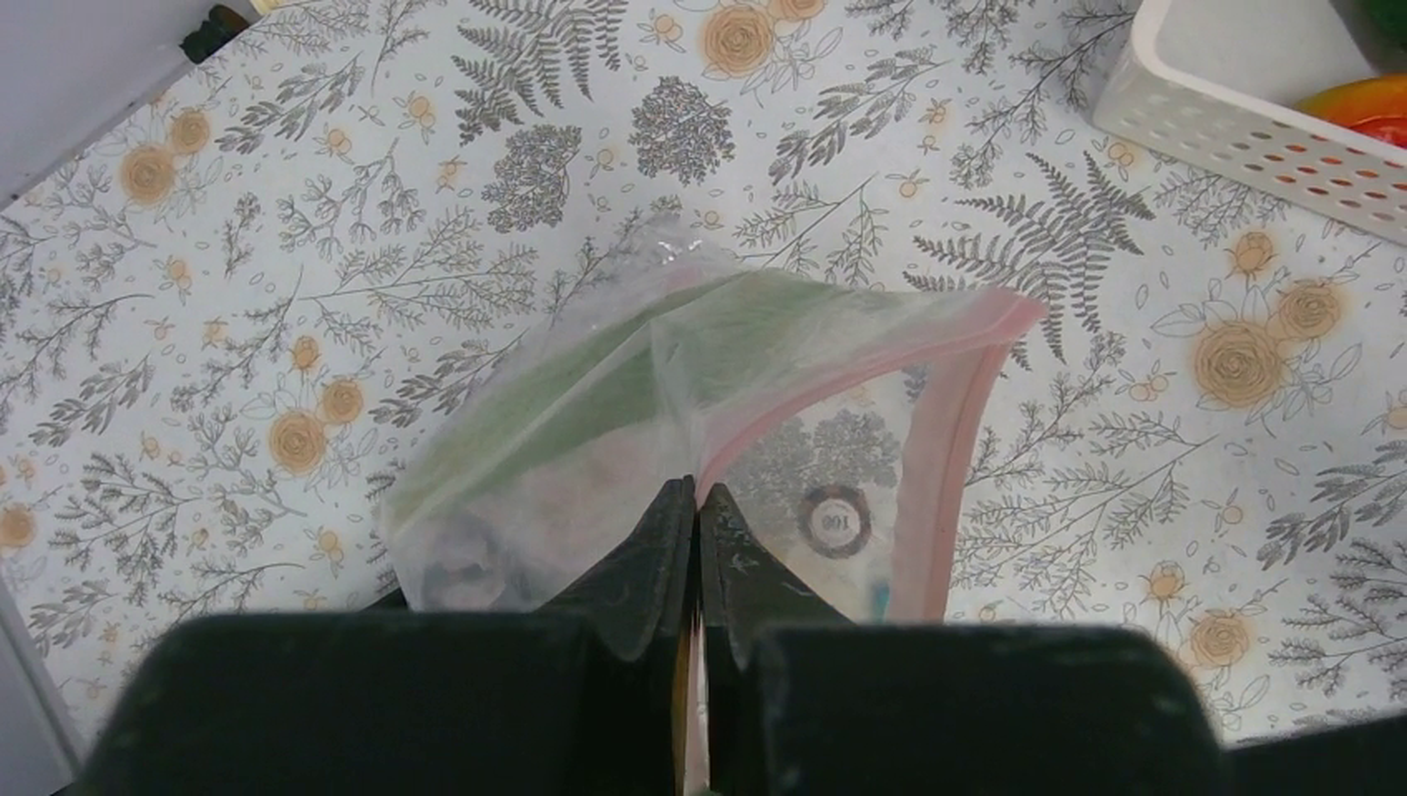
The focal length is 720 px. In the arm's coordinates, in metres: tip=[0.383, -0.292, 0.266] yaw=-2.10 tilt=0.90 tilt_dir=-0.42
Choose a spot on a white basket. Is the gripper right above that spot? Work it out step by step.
White basket: at (1228, 58)
Going straight down, the gripper lands at: (765, 446)
Offset right in the picture ≈ 0.233 m
Offset up in the picture ≈ 0.196 m
Picture right, in the arm's axes = (cos(yaw), sin(yaw)) = (cos(-2.10), sin(-2.10)) = (-0.505, -0.863)
Picture up, in the arm's axes = (-sin(yaw), cos(yaw)) = (0.863, -0.505)
Move = offset right × picture right + offset up × picture up = 0.233 × (-0.505, -0.863) + 0.196 × (0.863, -0.505) = (0.051, -0.300) m
Target = tip + move = (0.383, -0.292) + (0.051, -0.300) = (0.434, -0.592) m
Distance to move = √(0.051² + (-0.300)²) = 0.304 m
Lined up (within 0.02 m)? 0.304 ≥ 0.02, so no
